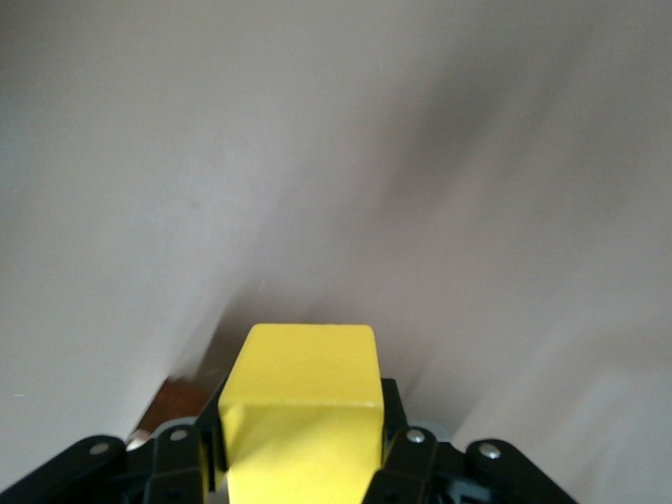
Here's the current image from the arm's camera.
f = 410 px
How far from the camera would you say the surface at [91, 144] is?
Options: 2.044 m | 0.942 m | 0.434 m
0.434 m

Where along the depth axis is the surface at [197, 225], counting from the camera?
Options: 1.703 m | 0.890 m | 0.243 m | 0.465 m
0.465 m

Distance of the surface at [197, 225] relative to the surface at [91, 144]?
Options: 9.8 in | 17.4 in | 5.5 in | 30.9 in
5.5 in

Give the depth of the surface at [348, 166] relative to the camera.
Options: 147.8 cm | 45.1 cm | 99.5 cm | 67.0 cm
45.1 cm

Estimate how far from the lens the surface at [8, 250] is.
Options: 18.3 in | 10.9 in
18.3 in

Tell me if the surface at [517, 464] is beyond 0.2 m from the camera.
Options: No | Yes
No

